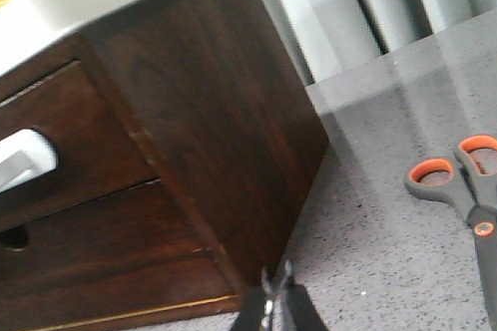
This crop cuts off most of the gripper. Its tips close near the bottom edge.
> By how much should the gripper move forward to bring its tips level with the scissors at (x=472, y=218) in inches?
7.1 inches
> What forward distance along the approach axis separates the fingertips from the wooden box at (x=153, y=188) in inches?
7.5 inches
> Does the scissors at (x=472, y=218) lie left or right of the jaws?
Right
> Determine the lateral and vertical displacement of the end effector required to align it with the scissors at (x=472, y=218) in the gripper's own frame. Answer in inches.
Right: 4.9 inches, then down: 2.2 inches
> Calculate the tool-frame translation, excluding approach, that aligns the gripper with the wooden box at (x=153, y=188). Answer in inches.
Left: 3.0 inches, then down: 1.5 inches
